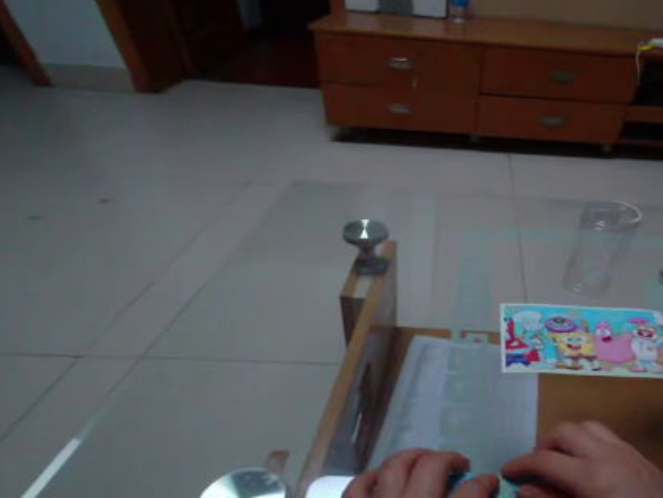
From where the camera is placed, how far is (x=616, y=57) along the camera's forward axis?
131.0cm

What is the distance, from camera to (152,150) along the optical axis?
5.924ft

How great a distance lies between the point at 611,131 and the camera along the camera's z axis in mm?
1428

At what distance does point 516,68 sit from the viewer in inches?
55.11

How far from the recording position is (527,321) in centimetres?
42.1

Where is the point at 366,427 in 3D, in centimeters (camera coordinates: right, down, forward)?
(4.8, 31.7, 67.2)

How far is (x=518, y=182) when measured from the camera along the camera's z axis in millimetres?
1479

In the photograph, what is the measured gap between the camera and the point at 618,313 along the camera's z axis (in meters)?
0.408

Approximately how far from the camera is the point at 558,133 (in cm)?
148.7

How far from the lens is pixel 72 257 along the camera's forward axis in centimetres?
132.1
